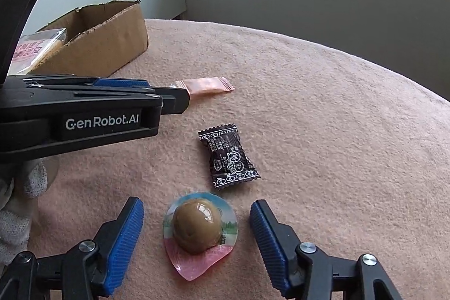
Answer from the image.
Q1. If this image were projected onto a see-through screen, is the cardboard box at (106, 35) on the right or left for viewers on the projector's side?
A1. left

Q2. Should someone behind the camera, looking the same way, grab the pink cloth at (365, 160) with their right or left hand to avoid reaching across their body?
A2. right

